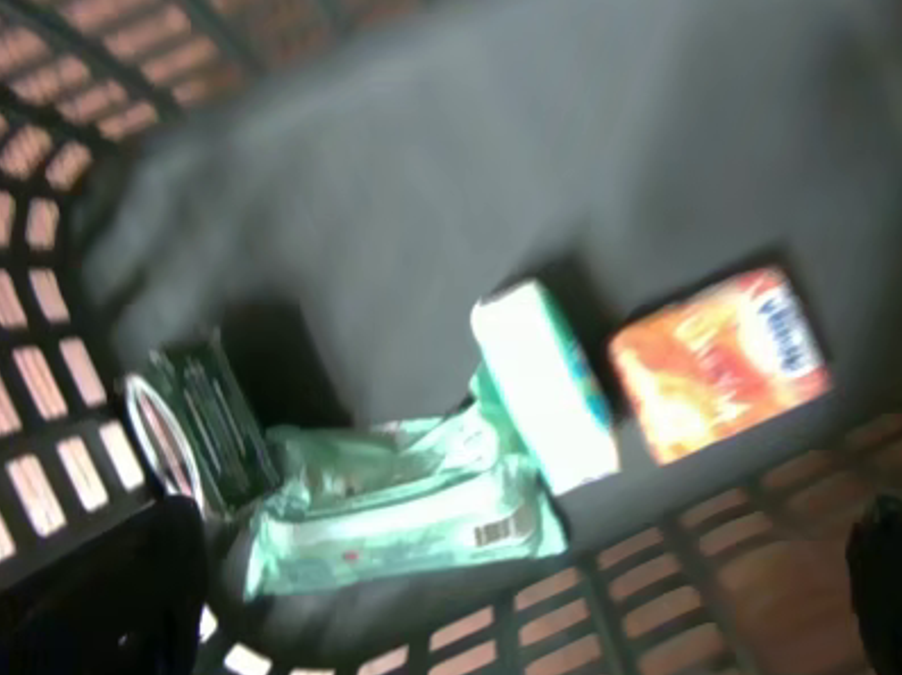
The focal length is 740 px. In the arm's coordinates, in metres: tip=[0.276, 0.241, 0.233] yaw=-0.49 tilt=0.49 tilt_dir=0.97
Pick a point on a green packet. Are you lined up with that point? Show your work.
Green packet: at (410, 496)
Where the gripper would land: (492, 384)
Gap right in the picture: about -0.031 m
Gap up in the picture: about -0.044 m
Picture right, in the arm's axes = (cos(yaw), sin(yaw)) = (cos(-0.49), sin(-0.49)) = (0.882, -0.471)
Picture up, in the arm's axes = (-sin(yaw), cos(yaw)) = (0.471, 0.882)
Move = gap right * picture right + gap up * picture up = -0.031 * (0.882, -0.471) + (-0.044) * (0.471, 0.882) = (-0.048, -0.024) m
Goal = tip + move = (0.276, 0.241) + (-0.048, -0.024) = (0.228, 0.217) m
Distance to move = sqrt((-0.048)^2 + (-0.024)^2) = 0.054 m
Lined up (within 0.02 m)? 0.054 >= 0.02, so no
